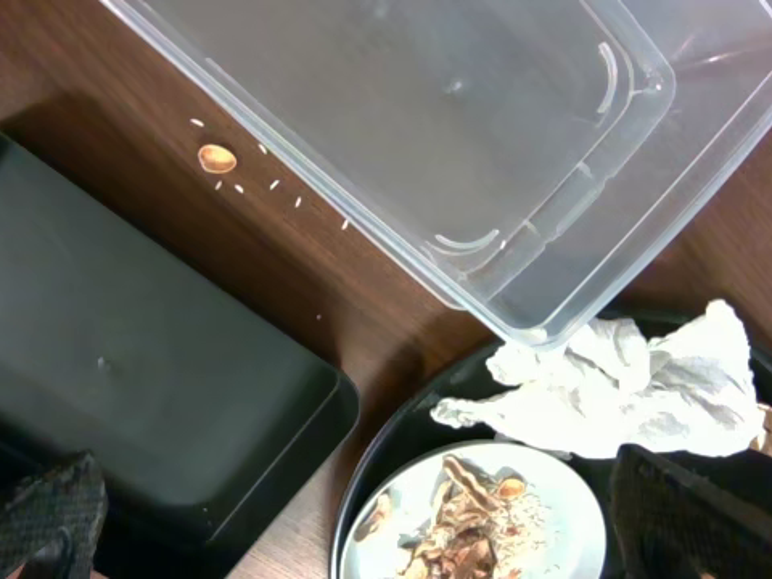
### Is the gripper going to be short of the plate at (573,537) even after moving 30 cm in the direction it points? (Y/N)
N

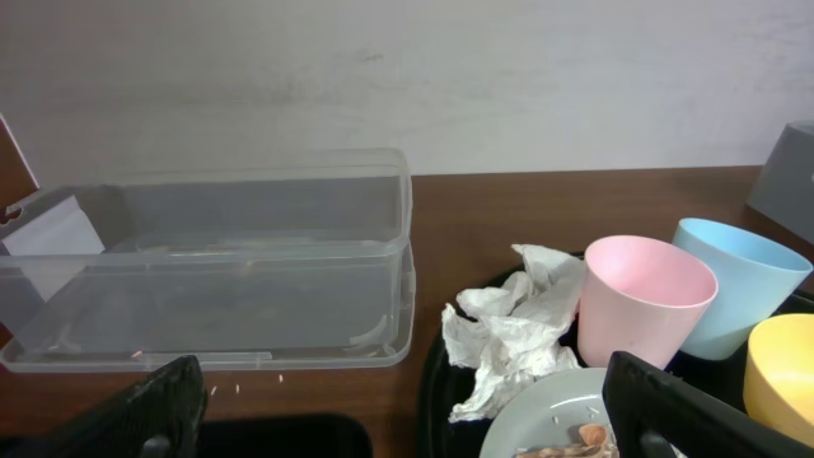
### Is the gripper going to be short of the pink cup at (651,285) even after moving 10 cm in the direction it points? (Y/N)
Y

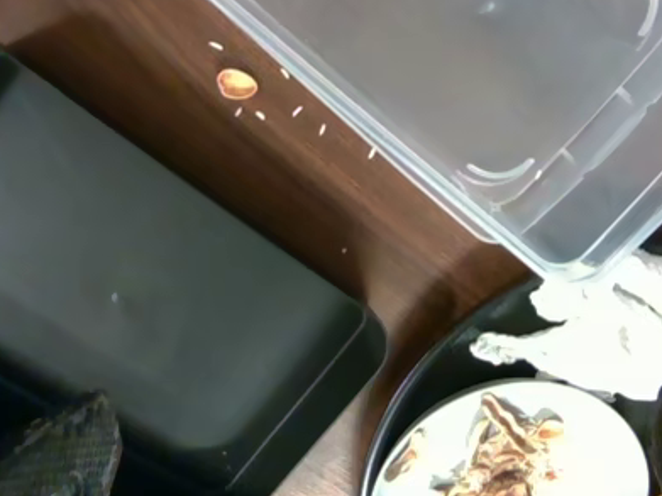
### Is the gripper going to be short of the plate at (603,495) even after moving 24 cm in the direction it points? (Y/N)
N

